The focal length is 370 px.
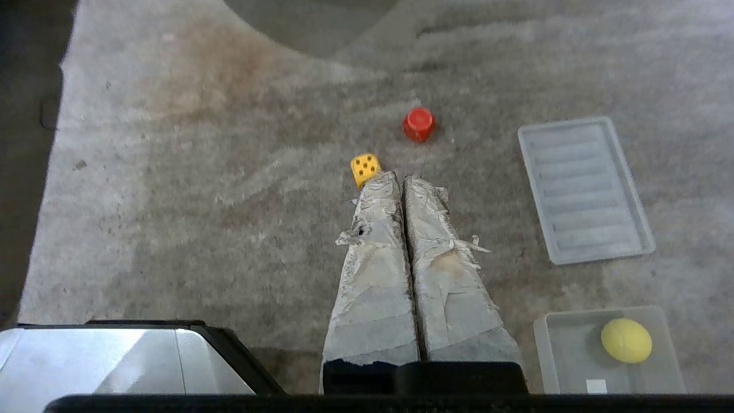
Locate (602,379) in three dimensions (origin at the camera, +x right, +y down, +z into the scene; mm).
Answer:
(381, 276, 591)

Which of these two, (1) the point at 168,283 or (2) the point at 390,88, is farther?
(2) the point at 390,88

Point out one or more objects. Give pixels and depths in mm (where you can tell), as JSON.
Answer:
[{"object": "yellow die", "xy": [364, 167], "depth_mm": 668}, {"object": "flat ribbed clear lid", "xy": [585, 189]}, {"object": "red die", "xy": [418, 124], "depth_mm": 689}, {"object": "clear box", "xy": [565, 358]}]

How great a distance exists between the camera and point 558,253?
0.650 m

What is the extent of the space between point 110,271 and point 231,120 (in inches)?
14.66

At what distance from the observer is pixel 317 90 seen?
2.561 ft

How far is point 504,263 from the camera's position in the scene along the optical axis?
0.653m

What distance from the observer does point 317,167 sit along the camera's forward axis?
0.730 metres

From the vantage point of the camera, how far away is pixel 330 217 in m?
0.698

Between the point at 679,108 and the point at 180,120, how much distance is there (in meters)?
1.020

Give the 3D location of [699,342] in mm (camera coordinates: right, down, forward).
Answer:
(546, 219, 598)

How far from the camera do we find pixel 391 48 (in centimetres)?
80.1

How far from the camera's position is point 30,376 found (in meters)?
0.408

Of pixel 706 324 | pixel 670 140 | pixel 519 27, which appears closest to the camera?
pixel 706 324

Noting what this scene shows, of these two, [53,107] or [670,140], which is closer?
[670,140]

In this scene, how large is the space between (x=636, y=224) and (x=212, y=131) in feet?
2.753

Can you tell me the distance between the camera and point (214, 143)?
75.9 centimetres

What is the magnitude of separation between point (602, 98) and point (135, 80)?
100.1 cm
